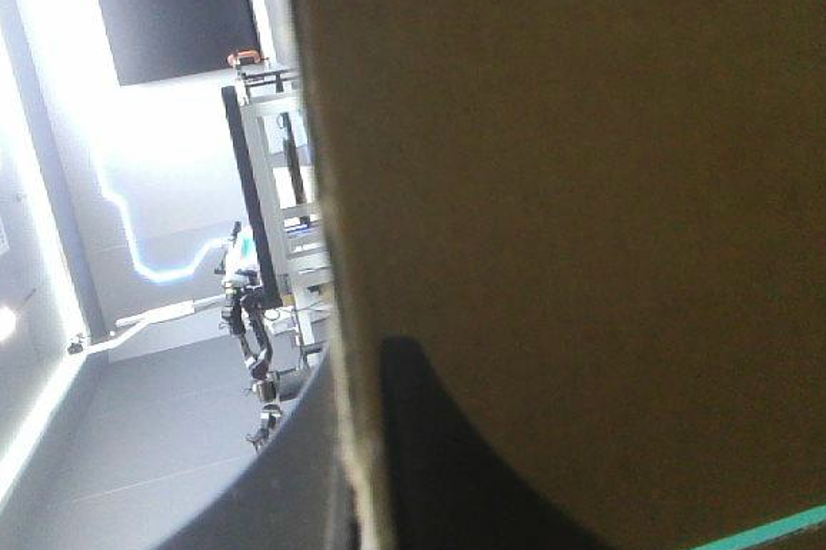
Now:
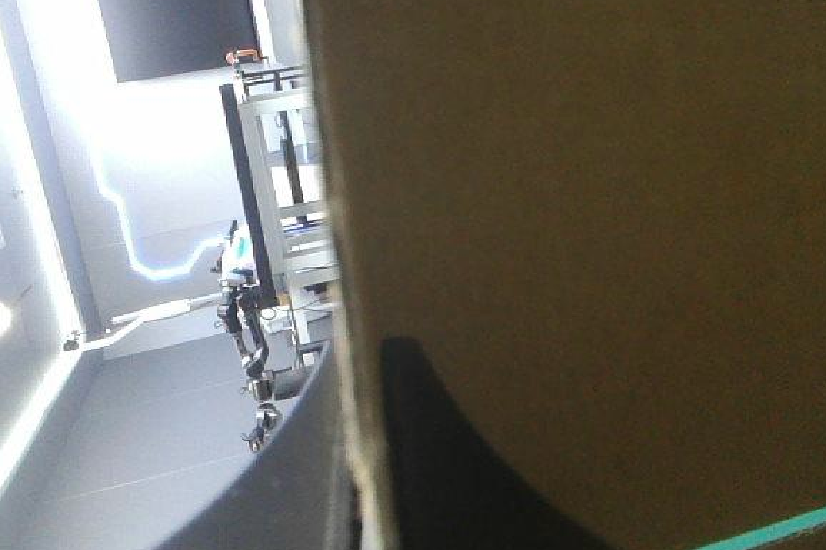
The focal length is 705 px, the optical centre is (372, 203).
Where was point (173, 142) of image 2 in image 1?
[175, 143]
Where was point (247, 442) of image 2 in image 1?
[252, 443]
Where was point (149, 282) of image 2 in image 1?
[152, 283]
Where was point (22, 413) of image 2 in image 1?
[27, 416]
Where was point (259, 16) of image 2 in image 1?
[260, 17]
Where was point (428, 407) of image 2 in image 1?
on the gripper
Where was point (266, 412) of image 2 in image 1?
[271, 413]
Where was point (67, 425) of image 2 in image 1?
[73, 427]
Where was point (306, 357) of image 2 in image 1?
[310, 358]
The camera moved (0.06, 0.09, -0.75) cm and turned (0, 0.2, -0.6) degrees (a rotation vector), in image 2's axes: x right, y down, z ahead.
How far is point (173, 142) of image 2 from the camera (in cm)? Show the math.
Match in image 1: (175, 143)
Lens distortion: small
Without the rotation = (175, 143) rotated by (0, -0.2, 0.6) degrees = (173, 141)
Disparity in y = 141 - 142 = -1 px, too small to triangulate
Estimated depth ~ 443.1 cm
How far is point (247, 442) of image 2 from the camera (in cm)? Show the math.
Match in image 1: (252, 443)
Lens distortion: small
Without the rotation = (252, 443) rotated by (0, -0.2, 0.6) degrees = (247, 442)
Disparity in x = 247 - 247 = 0 px, too small to triangulate
Estimated depth ~ 260.5 cm
